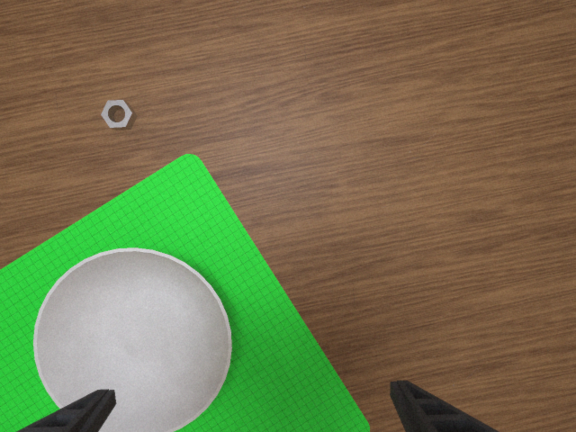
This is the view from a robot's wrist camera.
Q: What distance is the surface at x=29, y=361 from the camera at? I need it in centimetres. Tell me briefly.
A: Depth: 36.9 cm.
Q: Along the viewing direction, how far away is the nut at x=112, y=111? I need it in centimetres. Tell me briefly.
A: About 35.1 cm from the camera.
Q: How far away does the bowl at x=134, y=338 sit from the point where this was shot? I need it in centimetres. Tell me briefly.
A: Approximately 36.6 cm.
